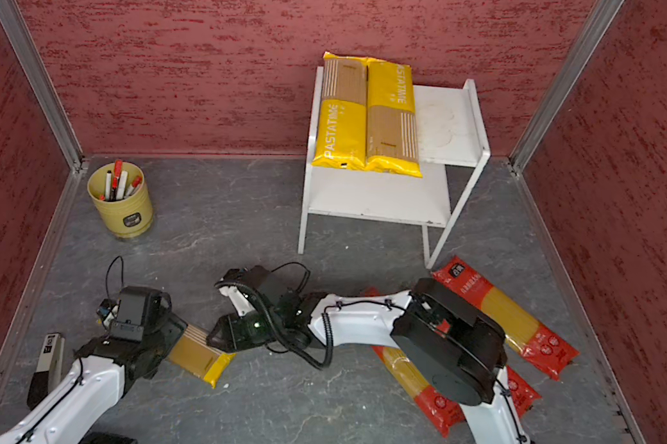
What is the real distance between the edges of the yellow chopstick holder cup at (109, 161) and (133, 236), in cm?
17.1
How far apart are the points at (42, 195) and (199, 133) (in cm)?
40.8
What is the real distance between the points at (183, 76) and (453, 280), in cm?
74.6
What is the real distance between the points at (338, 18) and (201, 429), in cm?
83.1
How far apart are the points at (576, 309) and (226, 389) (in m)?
0.77
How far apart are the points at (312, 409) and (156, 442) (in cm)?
27.6
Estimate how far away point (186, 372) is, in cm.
86.9
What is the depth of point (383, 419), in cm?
82.7
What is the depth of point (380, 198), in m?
0.93
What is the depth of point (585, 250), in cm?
101.5
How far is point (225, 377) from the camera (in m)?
0.87
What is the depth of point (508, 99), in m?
1.12
